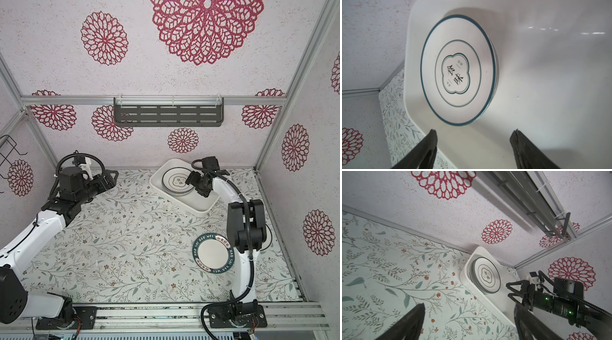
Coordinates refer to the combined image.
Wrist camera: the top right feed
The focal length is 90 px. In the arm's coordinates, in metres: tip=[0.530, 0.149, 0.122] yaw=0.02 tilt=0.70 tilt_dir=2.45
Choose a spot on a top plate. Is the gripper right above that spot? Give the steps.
Top plate: at (457, 70)
Where the gripper would land: (504, 110)
Gap right in the picture ≈ -0.076 m
Gap up in the picture ≈ 0.070 m
Picture right, in the arm's axes = (cos(yaw), sin(yaw)) = (cos(0.02), sin(0.02)) = (1.000, 0.020)
Picture up, in the arm's axes = (-sin(yaw), cos(yaw)) = (-0.020, 1.000)
Move = gap right × picture right + gap up × picture up = -0.076 × (1.000, 0.020) + 0.070 × (-0.020, 1.000) = (-0.077, 0.068) m
New position = tip + move = (0.530, 0.149) + (-0.077, 0.068) = (0.453, 0.217) m
Length of the move = √((-0.077)² + 0.068²) = 0.103 m
Lined up (within 0.02 m)? 0.103 ≥ 0.02, so no
